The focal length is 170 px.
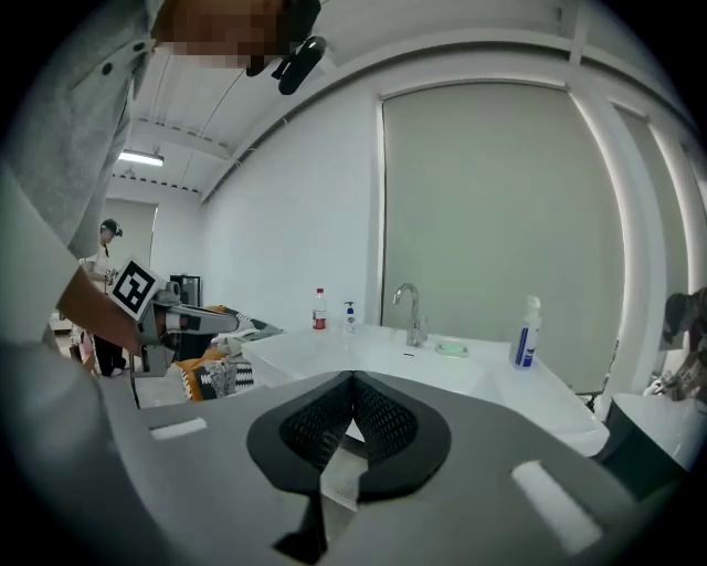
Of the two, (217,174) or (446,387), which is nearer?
(446,387)

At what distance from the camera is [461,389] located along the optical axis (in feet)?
1.103

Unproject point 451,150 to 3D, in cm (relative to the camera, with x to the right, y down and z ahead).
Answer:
(57.0, -79.0, 73.6)

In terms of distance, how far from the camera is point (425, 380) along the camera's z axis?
1.309ft

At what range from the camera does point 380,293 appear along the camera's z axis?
0.983 m

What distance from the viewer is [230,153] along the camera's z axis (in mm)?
1683

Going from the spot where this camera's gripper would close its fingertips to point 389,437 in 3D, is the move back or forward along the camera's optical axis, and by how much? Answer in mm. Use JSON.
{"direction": "back", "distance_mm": 41}

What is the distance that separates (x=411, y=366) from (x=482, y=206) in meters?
0.847

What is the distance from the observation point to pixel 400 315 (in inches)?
36.74

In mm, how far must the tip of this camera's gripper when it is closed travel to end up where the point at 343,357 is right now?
467

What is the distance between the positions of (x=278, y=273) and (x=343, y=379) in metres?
1.245

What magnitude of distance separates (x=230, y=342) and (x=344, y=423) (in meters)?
1.147

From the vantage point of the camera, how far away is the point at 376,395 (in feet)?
0.263

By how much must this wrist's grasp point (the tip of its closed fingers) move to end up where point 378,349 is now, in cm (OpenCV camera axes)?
(10.4, 20.1, 52.5)

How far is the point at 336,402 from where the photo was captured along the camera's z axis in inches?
3.28

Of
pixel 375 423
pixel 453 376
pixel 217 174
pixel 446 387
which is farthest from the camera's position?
pixel 217 174

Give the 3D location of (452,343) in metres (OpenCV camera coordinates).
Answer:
(0.386, 0.225, 0.580)

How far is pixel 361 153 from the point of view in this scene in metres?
0.844

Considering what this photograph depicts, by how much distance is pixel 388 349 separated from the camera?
0.639m

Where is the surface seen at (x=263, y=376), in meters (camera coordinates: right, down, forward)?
(-0.309, 0.310, 0.489)

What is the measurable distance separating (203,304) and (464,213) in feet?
12.855

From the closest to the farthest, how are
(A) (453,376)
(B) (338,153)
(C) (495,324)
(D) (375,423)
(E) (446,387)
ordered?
(D) (375,423) → (E) (446,387) → (A) (453,376) → (C) (495,324) → (B) (338,153)

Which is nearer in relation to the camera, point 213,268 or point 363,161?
point 363,161

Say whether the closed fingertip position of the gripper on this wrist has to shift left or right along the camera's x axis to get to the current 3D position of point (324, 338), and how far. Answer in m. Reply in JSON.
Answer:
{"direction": "left", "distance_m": 0.121}

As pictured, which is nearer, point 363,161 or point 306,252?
point 363,161

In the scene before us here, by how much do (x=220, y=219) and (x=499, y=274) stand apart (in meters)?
3.230

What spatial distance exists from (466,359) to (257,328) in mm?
1369
